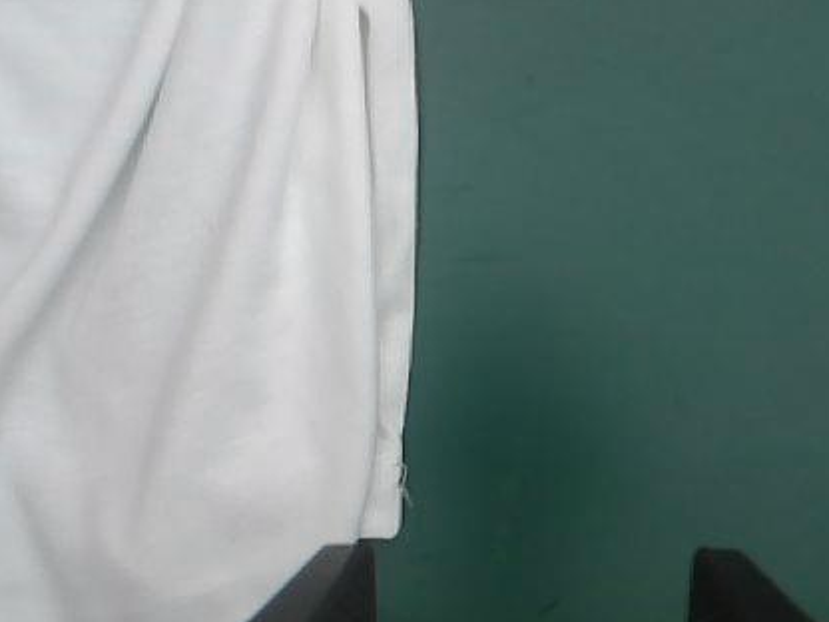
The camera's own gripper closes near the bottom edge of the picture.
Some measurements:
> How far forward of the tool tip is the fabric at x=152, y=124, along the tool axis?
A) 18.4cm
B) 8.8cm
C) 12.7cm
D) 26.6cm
A
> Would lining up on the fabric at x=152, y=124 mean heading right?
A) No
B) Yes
A
